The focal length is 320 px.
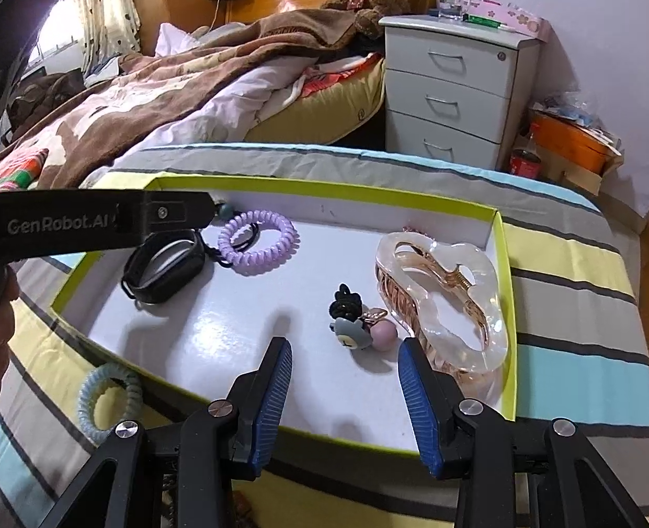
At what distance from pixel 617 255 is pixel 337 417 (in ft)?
0.828

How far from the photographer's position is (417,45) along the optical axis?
0.706 meters

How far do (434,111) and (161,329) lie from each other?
2.956ft

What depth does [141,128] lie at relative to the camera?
0.578 meters

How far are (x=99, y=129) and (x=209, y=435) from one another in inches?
32.54

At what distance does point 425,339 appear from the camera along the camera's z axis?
0.132m

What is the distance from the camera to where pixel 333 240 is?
21.9 centimetres

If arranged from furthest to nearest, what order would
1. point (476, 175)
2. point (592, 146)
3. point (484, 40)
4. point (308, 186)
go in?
point (592, 146) → point (484, 40) → point (476, 175) → point (308, 186)

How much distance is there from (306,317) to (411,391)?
0.092 metres

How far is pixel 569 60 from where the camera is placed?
0.703m

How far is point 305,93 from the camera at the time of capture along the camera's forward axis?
2.521ft

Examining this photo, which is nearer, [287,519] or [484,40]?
[287,519]

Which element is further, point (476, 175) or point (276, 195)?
point (476, 175)

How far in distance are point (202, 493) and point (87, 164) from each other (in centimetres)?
68.0

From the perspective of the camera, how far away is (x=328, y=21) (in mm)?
863

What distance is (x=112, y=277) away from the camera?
21.5 centimetres

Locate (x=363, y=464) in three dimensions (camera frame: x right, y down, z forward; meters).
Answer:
(0.016, 0.091, 0.125)

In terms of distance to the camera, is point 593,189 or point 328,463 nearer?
point 328,463

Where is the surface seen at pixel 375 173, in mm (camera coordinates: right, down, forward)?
(44, -79, 272)

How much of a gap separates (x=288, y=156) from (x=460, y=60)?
2.194ft

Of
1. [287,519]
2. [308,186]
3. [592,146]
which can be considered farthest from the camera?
[592,146]

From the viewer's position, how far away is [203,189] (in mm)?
246

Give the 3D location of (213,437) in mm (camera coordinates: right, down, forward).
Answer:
(-27, 42, 67)
